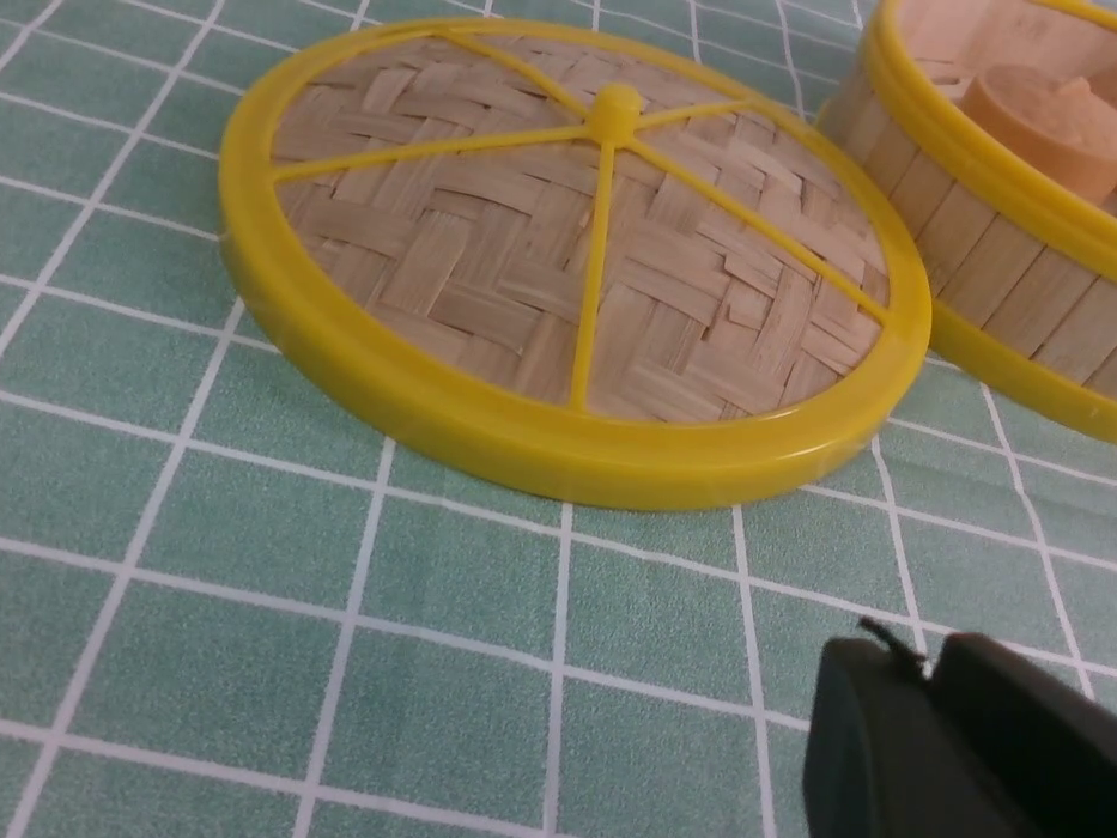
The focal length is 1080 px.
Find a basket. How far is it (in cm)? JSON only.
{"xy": [577, 267], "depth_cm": 28.5}
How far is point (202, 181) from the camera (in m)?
0.319
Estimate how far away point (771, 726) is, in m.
0.240
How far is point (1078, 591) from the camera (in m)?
0.301
